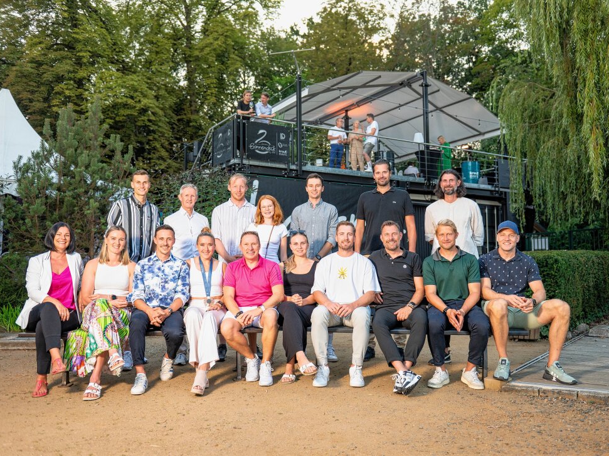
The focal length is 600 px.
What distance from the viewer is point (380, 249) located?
19.1 ft

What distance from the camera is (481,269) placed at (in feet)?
18.2

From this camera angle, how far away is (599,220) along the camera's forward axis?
13.3 m

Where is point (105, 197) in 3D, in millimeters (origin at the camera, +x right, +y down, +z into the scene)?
(-3123, -478, 9466)

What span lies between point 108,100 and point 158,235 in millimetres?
17668

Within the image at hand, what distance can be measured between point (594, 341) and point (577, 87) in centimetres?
356

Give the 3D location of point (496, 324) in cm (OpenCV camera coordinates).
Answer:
(164, 82, 510)

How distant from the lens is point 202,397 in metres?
4.97

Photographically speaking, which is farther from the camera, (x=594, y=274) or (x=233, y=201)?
(x=594, y=274)

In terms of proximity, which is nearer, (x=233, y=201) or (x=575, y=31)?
(x=233, y=201)

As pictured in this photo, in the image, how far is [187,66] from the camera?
82.8 feet

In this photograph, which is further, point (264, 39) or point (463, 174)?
point (264, 39)

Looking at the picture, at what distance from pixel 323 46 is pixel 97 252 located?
21702mm

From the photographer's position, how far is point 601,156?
7.95m

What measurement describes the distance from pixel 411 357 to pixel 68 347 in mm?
2955

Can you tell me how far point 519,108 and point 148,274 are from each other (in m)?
7.67

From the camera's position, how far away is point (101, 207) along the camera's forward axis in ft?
31.3

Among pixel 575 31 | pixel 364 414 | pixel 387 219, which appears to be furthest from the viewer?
pixel 575 31

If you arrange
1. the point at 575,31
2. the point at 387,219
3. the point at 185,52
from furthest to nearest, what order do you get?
the point at 185,52 → the point at 575,31 → the point at 387,219

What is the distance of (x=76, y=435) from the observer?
13.1ft

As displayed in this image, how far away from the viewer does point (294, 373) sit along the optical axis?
18.8 feet

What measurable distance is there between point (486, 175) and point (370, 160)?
6.43 meters

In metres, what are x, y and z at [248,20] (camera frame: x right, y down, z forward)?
(-2.41, -8.97, 25.96)
